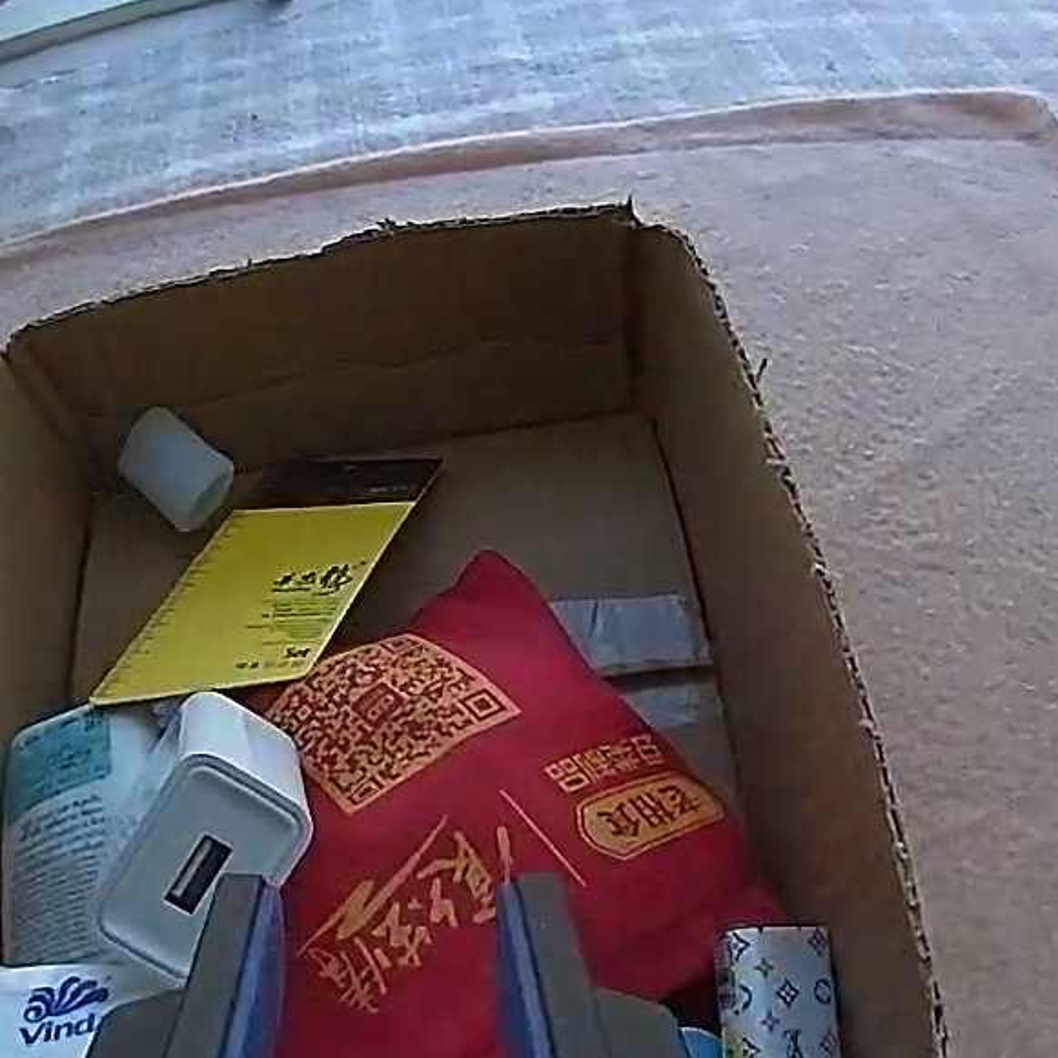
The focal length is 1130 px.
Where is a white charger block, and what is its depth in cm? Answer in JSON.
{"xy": [232, 798], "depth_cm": 15.9}
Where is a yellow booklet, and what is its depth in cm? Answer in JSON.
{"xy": [263, 600], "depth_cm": 24.2}
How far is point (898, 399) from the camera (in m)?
0.281
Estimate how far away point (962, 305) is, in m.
0.296
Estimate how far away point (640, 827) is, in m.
0.191
